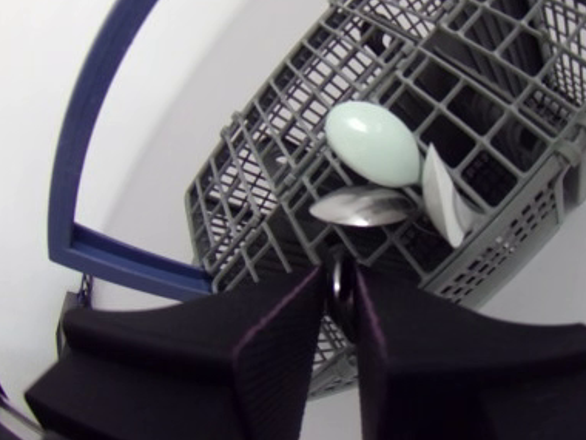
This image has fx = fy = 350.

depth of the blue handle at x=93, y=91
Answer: 8.4 centimetres.
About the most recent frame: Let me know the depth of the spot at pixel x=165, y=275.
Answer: 15.5 centimetres.
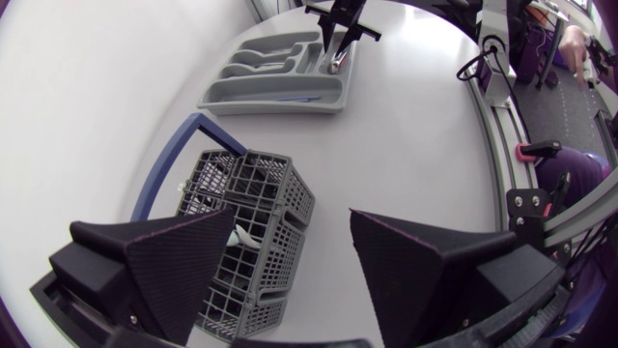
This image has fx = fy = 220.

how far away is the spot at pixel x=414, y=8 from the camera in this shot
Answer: 54.6 centimetres.
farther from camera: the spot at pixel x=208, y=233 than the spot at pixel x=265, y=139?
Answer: No.
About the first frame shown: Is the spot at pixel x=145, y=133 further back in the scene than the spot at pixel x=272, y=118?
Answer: Yes.
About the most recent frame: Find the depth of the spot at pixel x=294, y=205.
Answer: 26.5 centimetres.
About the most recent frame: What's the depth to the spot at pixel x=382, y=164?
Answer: 32.8 centimetres.
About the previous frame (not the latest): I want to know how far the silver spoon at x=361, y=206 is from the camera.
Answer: 9.9 centimetres.
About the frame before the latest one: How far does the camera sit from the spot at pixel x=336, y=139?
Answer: 9.7 centimetres.
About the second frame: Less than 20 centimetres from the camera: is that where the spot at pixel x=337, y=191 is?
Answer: No.
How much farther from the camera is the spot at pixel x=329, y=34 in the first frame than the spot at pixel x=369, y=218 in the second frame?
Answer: 8.1 centimetres.
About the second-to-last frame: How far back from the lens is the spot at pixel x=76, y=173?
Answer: 10.0 centimetres.
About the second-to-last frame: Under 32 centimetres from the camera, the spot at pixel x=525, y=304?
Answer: Yes.
